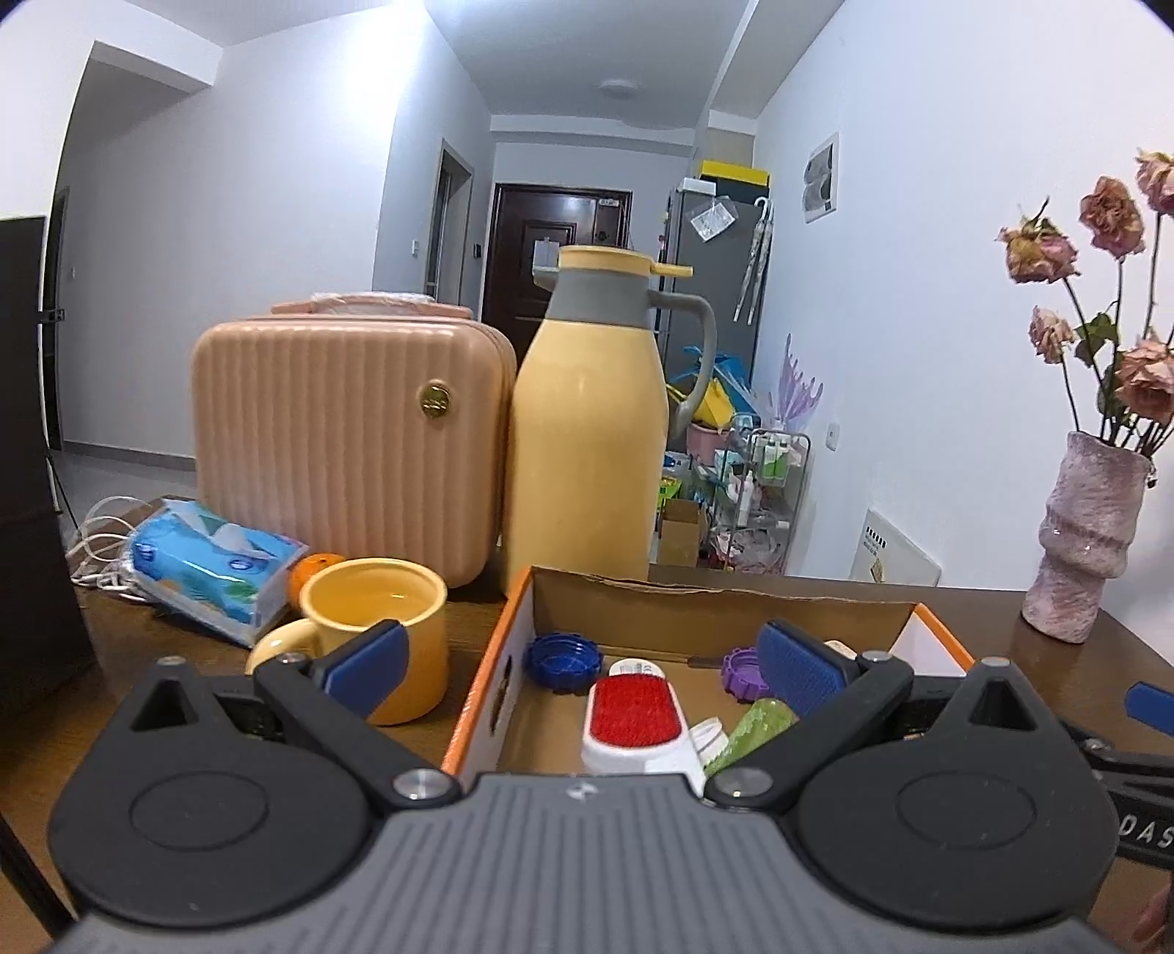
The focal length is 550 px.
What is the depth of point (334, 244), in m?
2.339
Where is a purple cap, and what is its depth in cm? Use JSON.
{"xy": [742, 671], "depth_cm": 38.1}
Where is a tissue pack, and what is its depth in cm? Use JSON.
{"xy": [213, 565], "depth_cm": 34.5}
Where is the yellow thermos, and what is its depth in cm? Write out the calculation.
Position in the image: (588, 440)
Edge pixels: (512, 413), (666, 440)
Size in the image = √((666 − 512)² + (440 − 413)²) = 156 px
Actual size ≈ 13.1 cm
Distance from the camera = focal length × actual size / size in the image = 550 × 13.1 / 156 = 46.2 cm
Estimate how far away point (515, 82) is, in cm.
313.3
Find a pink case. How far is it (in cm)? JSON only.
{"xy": [345, 433], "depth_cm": 42.4}
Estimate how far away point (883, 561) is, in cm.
131.2
